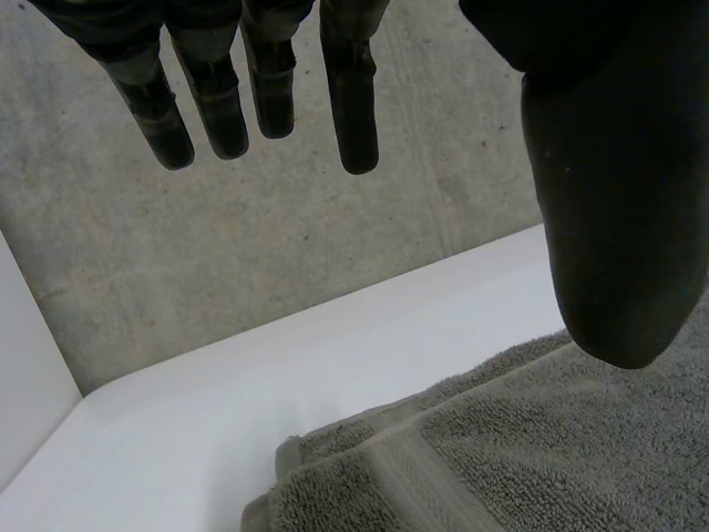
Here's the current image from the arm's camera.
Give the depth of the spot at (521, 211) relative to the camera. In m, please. 0.704 m
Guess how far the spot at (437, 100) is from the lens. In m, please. 0.644 m
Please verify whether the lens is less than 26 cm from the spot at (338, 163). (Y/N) N
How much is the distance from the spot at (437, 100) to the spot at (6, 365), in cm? 63.0 cm
